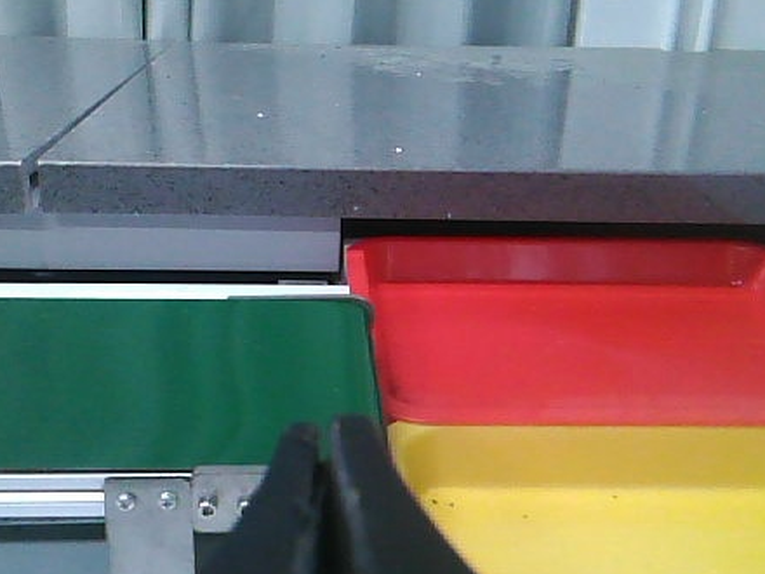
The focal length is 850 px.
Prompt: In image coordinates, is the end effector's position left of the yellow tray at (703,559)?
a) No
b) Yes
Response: b

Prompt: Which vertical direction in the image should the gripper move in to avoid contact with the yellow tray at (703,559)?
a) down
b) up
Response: b

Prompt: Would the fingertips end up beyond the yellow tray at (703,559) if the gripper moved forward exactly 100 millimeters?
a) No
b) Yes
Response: a

